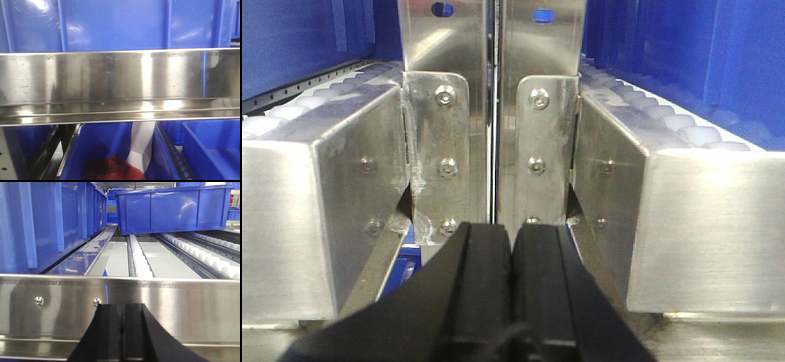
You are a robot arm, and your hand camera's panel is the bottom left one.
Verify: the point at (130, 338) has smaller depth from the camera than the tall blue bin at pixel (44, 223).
yes
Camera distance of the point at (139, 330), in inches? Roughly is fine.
about 3 inches
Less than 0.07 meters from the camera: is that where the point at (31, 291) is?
no
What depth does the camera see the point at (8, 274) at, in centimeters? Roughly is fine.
about 18 centimeters
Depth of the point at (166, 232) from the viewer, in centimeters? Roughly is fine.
about 80 centimeters
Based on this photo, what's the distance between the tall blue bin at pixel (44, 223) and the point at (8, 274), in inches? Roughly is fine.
about 4 inches
